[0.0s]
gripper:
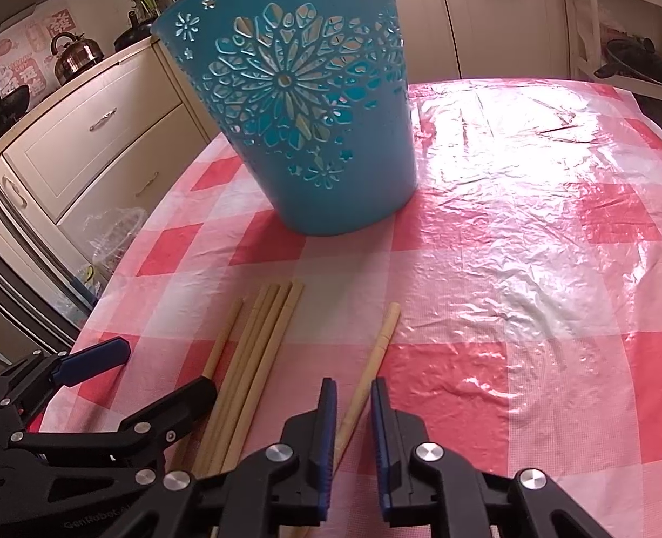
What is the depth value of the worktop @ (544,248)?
~143 millimeters.
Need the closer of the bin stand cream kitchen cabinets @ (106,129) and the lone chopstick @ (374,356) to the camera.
The lone chopstick.
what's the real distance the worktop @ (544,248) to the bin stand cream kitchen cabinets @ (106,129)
~1340 millimeters.
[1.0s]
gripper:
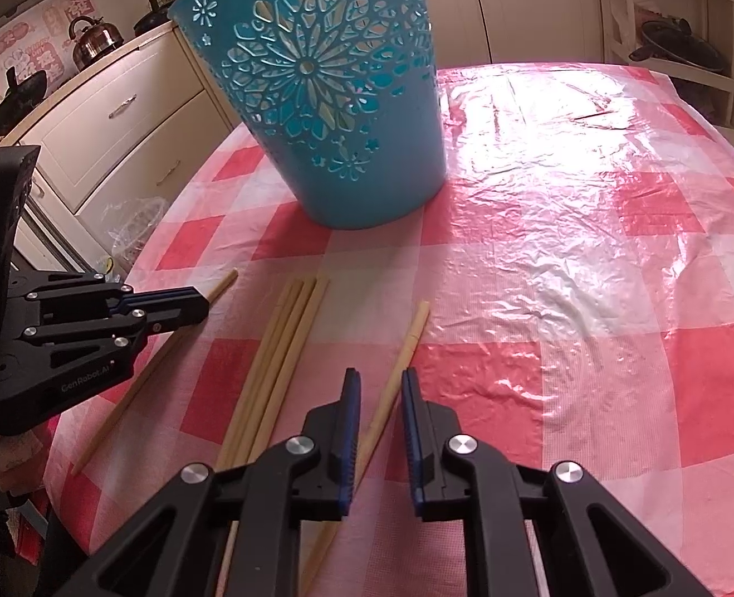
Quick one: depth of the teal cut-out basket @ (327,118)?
~136 millimeters.
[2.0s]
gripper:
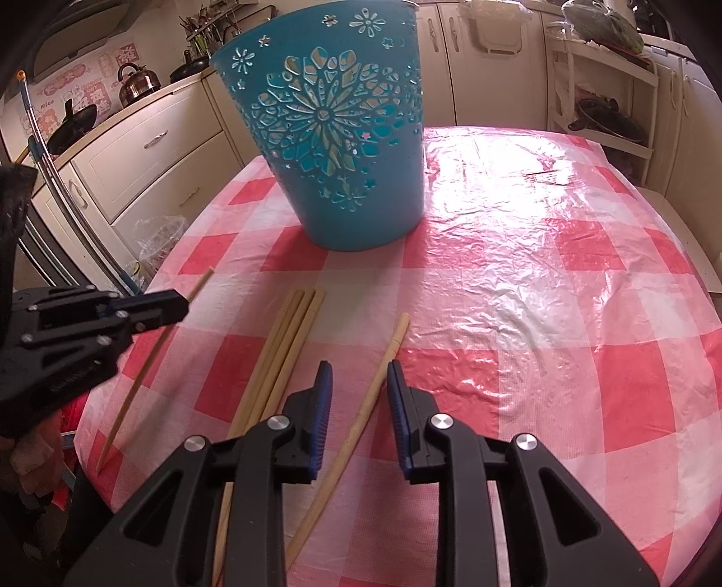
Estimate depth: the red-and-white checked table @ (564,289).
~132 millimeters.
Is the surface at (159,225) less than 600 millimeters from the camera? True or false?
False.
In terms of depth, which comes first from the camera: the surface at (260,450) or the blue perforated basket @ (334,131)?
The surface at (260,450).
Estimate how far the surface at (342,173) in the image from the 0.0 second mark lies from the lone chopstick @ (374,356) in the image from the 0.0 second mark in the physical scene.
~93 millimeters.
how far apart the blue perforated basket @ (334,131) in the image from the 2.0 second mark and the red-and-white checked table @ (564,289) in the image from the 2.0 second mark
~156 millimeters.
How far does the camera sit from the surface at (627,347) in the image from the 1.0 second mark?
~104 millimeters.
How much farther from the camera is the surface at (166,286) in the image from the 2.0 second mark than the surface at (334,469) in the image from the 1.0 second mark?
152 millimeters.
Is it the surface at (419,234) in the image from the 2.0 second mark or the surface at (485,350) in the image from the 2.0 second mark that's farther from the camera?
The surface at (419,234) in the image from the 2.0 second mark.
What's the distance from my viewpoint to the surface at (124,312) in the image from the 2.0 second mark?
~108 millimeters.
